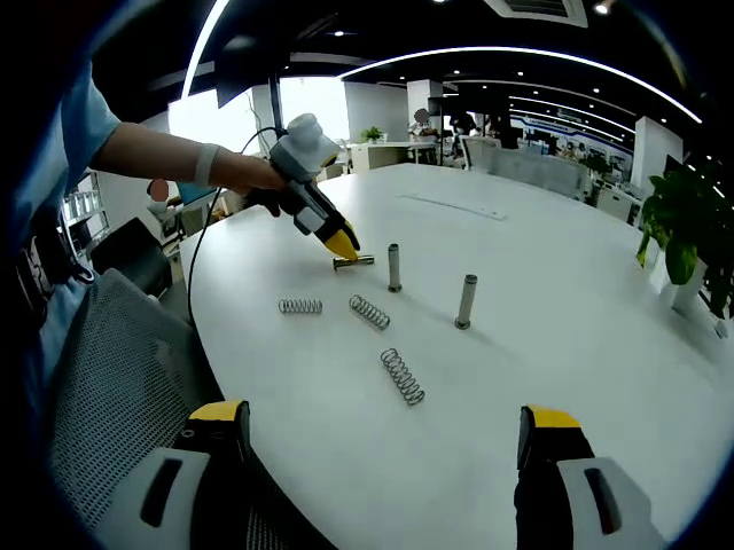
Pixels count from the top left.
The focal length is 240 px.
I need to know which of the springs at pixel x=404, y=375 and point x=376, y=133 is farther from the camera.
Point x=376, y=133 is further.
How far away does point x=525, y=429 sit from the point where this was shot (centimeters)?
8.3 cm, roughly.
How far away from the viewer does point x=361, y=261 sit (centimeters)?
Roughly 34.5 cm.
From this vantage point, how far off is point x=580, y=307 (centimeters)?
Approximately 23.6 cm.
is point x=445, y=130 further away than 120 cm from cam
Yes
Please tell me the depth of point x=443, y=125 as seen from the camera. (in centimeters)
The camera is 274.8 cm from point x=443, y=125.
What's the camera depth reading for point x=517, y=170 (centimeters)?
It's roughly 87.1 cm from the lens.
